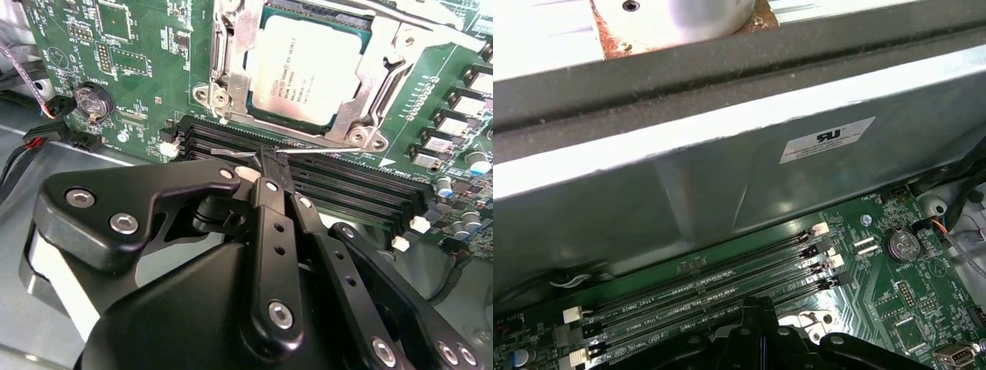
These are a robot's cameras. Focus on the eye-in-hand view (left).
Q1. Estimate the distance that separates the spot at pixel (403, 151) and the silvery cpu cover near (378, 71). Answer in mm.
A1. 49

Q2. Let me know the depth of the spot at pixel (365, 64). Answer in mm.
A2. 121

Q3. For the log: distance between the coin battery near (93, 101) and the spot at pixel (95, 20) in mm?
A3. 46

